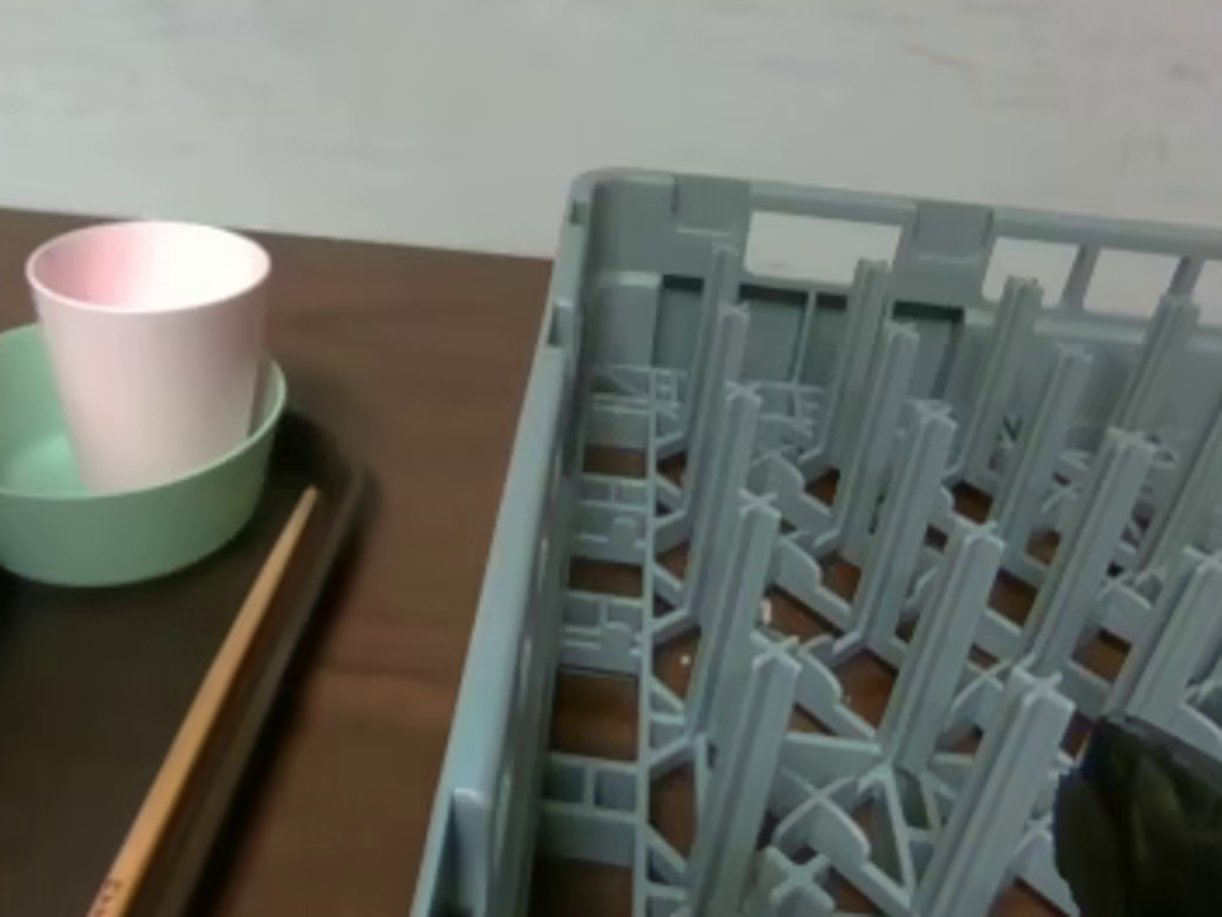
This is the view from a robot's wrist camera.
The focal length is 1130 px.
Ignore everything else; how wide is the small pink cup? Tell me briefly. 2.6 inches or so.
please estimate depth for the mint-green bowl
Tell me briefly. 13.2 inches or so.
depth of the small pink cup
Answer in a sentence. It's about 13.2 inches away.
